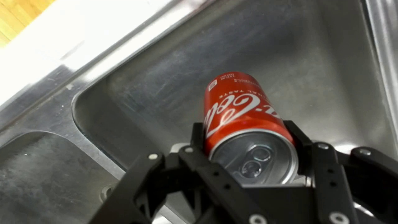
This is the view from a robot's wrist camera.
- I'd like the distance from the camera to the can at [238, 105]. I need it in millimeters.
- 147 millimeters
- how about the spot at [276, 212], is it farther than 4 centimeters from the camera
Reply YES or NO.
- YES
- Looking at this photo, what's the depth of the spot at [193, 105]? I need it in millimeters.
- 432 millimeters
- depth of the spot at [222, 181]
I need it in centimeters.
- 8.8 centimeters
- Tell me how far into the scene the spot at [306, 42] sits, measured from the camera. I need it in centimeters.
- 36.6 centimeters
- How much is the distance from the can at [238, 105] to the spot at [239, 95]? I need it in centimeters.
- 1.3 centimeters
